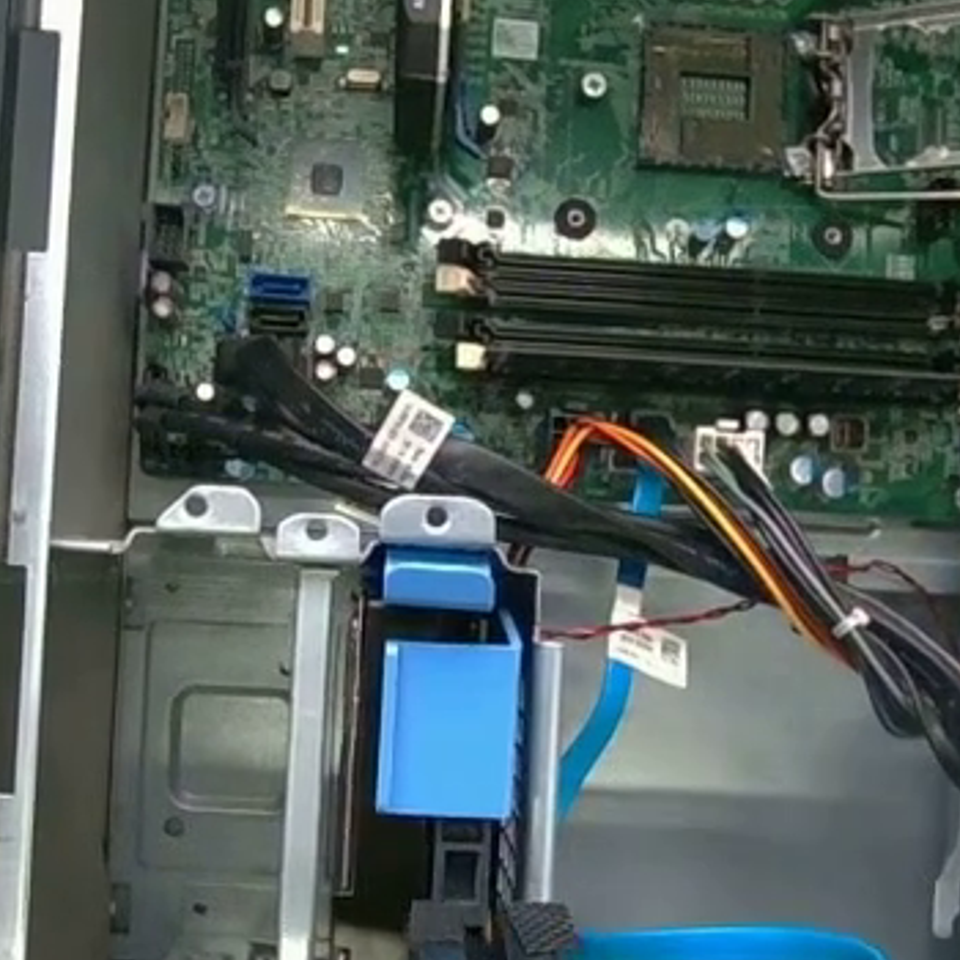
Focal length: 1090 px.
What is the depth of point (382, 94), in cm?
30.8
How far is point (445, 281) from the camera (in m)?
0.289
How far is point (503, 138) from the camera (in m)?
0.310
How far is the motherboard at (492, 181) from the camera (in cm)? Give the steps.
Actual size ≈ 22.3 cm
Opposite edges: (155, 173), (958, 194)
Apparent size = √((958 - 155)² + (194 - 173)²) = 803 px
Depth = focal length · actual size / apparent size = 1090 · 22.3 / 803 = 30.3 cm
